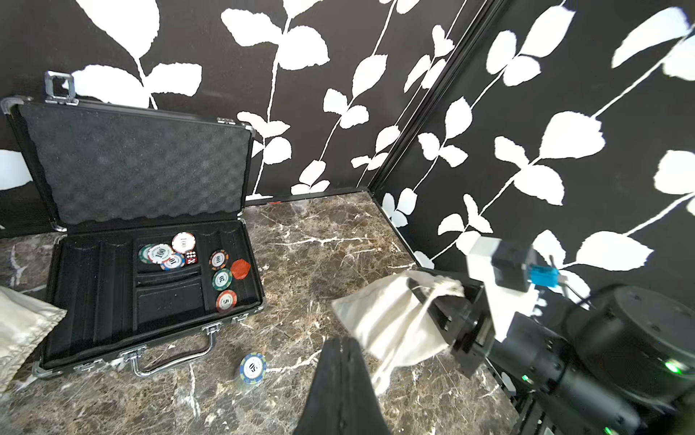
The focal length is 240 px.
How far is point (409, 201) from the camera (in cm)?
87.1
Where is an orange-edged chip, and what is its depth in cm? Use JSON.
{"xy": [240, 268], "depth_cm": 51.2}
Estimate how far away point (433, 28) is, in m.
0.568
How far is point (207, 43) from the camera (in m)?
0.375
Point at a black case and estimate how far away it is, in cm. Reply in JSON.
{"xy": [138, 175], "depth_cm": 41.4}
